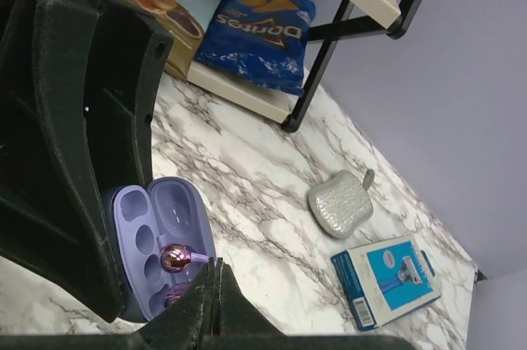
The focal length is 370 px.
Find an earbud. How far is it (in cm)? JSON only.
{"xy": [177, 256], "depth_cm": 14.8}
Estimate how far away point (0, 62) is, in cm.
11.1
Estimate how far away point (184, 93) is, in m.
0.514
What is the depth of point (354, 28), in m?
0.501
